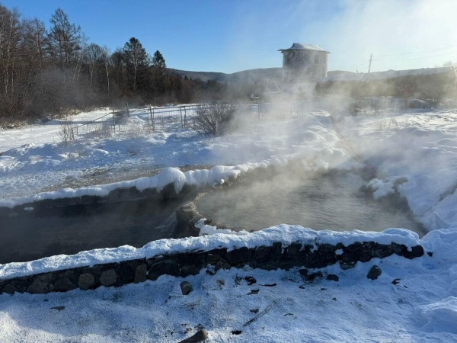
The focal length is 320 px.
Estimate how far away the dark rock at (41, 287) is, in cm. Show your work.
Endpoints: (27, 288), (53, 288)
True size ≈ 21.8 cm
Size in the image = 53 − 27 = 26 px
Depth = focal length × true size ÷ size in the image = 320 × 21.8 ÷ 26 = 268.3 cm
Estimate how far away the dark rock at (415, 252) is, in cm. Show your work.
Endpoints: (404, 256), (423, 250)
True size ≈ 19.2 cm
Size in the image = √((423 − 404)² + (256 − 250)²) = 20 px
Depth = focal length × true size ÷ size in the image = 320 × 19.2 ÷ 20 = 307.2 cm
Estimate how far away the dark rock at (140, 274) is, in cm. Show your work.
Endpoints: (141, 264), (140, 282)
True size ≈ 15.9 cm
Size in the image = √((141 − 140)² + (282 − 264)²) = 18 px
Depth = focal length × true size ÷ size in the image = 320 × 15.9 ÷ 18 = 282.7 cm
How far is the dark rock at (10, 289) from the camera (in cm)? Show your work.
Endpoints: (3, 287), (17, 291)
True size ≈ 12.5 cm
Size in the image = √((17 − 3)² + (291 − 287)²) = 15 px
Depth = focal length × true size ÷ size in the image = 320 × 12.5 ÷ 15 = 266.7 cm
